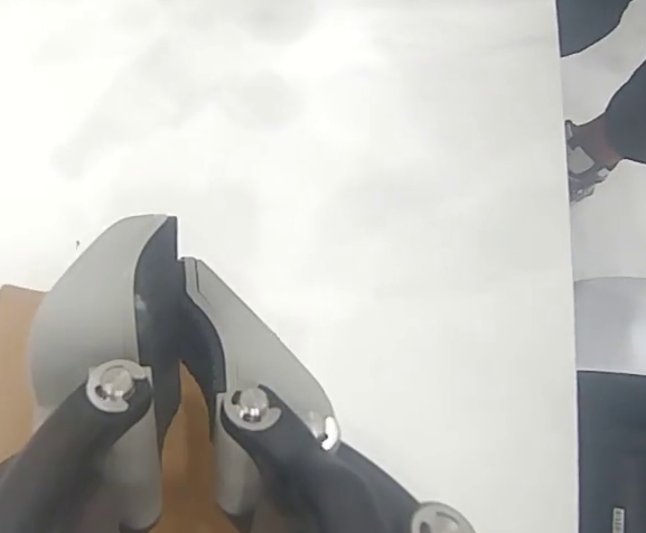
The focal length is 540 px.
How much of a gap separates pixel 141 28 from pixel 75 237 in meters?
0.135

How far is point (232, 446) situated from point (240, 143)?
0.209 m

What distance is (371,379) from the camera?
241 mm

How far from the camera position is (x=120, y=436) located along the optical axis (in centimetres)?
7.6

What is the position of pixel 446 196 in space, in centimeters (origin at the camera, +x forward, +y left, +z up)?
(28.8, -6.0, 3.5)

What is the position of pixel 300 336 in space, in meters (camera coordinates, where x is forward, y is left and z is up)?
(0.240, 0.010, -0.031)

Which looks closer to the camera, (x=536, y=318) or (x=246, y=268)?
(x=246, y=268)

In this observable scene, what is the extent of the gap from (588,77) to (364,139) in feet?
4.102

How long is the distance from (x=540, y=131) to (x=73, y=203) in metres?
0.249

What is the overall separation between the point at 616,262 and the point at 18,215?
3.871 ft

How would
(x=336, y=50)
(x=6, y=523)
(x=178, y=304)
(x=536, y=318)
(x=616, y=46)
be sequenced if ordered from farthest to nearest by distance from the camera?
1. (x=616, y=46)
2. (x=336, y=50)
3. (x=536, y=318)
4. (x=178, y=304)
5. (x=6, y=523)

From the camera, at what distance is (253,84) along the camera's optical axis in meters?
0.288

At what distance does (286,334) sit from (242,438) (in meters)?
0.155

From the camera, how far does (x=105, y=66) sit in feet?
0.893

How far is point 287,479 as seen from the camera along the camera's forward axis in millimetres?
79

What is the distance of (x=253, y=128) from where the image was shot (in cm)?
27.7

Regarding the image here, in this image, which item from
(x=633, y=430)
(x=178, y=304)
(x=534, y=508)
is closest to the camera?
(x=178, y=304)

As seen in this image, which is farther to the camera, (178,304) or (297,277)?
(297,277)

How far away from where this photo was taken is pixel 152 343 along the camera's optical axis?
4.18 inches

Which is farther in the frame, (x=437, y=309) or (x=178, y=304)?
(x=437, y=309)

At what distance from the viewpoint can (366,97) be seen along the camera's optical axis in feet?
0.988

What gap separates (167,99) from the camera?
0.272 metres

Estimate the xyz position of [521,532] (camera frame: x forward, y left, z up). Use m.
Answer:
(0.232, -0.078, -0.106)
